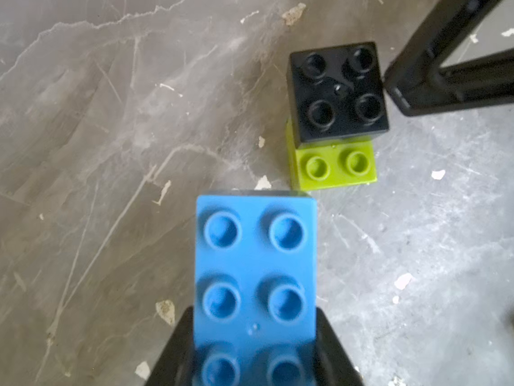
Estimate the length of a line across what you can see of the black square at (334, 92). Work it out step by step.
Physical size ≈ 3.3 cm
Edge pixels: (328, 48), (342, 138)
Apparent size = √((342 - 328)² + (138 - 48)²) = 91 px
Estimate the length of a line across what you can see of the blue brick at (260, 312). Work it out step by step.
Physical size ≈ 3.1 cm
Edge pixels: (194, 311), (315, 313)
Apparent size = √((315 - 194)² + (313 - 311)²) = 121 px
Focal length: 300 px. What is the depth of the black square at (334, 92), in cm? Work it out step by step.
Distance = focal length · physical size / apparent size = 300 · 3.3 / 91 = 10.9 cm
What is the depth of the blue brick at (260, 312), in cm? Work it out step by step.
Distance = focal length · physical size / apparent size = 300 · 3.1 / 121 = 7.7 cm
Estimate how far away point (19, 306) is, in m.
0.162
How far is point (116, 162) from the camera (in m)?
0.169
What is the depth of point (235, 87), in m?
0.170
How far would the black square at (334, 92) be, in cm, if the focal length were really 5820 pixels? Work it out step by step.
Distance = focal length · physical size / apparent size = 5820 · 3.3 / 91 = 211.1 cm
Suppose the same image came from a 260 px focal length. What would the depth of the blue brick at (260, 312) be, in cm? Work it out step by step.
Distance = focal length · physical size / apparent size = 260 · 3.1 / 121 = 6.7 cm
